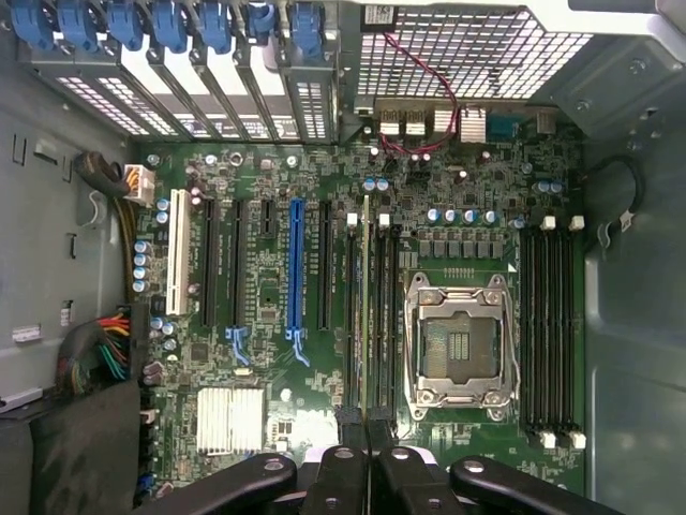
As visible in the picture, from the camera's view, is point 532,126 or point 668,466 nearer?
point 668,466

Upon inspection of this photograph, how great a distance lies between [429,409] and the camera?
295mm

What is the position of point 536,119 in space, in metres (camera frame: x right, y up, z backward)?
(0.135, 0.099, -0.292)

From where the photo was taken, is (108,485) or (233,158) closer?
(108,485)

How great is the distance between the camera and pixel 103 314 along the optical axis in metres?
0.27

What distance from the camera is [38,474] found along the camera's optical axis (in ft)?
0.60

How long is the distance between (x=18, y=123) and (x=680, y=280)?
1.121ft

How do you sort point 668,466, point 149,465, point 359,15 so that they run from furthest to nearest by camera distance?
point 149,465 → point 668,466 → point 359,15

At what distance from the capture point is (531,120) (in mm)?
293

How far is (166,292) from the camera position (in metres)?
0.30

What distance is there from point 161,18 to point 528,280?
0.27m

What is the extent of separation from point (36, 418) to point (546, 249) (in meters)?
0.31

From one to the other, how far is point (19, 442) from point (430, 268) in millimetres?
245

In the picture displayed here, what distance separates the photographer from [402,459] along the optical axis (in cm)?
9.8

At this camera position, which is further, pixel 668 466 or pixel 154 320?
pixel 154 320

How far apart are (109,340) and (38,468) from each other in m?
0.09

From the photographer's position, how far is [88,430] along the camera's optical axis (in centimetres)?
21.7

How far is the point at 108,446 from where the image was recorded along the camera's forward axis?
0.770 feet

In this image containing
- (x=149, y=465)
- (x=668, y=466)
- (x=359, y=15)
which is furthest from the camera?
(x=149, y=465)

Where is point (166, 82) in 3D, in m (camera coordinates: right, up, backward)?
(-0.091, 0.093, -0.217)

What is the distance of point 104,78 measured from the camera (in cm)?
21.2

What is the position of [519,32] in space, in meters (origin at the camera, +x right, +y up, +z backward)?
(0.084, 0.109, -0.198)

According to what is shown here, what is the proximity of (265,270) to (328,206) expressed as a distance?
64 mm
